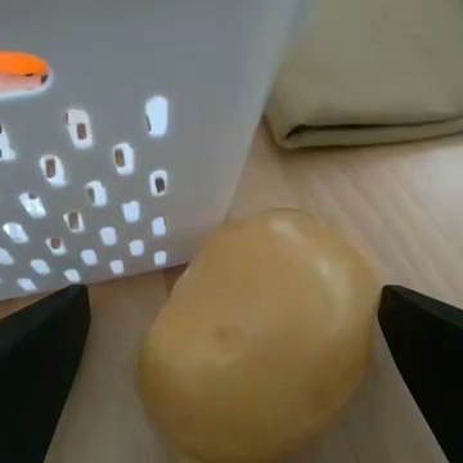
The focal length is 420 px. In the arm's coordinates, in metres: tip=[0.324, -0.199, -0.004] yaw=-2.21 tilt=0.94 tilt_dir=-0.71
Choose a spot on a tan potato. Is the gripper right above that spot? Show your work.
Tan potato: at (254, 354)
Where the gripper would land: (237, 308)
Error right in the image ≈ 0.000 m
Error up in the image ≈ -0.018 m
Image right, in the arm's axes = (cos(yaw), sin(yaw)) = (cos(-2.21), sin(-2.21)) = (-0.597, -0.803)
Image up, in the arm's axes = (-sin(yaw), cos(yaw)) = (0.803, -0.597)
Move = error right · image right + error up · image up = 0.000 · (-0.597, -0.803) + (-0.018) · (0.803, -0.597) = (-0.014, 0.011) m
Target = tip + move = (0.324, -0.199) + (-0.014, 0.011) = (0.310, -0.188) m
Length of the move = √((-0.014)² + 0.011²) = 0.018 m
Lined up (within 0.02 m)? 0.018 < 0.02, so yes
